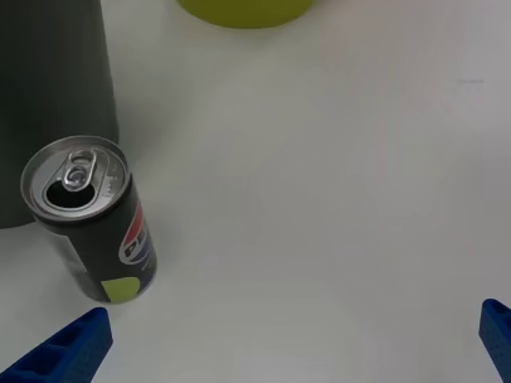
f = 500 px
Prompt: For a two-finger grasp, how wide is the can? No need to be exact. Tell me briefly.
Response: 5 centimeters

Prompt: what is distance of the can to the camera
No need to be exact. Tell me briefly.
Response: 24 centimeters from the camera.

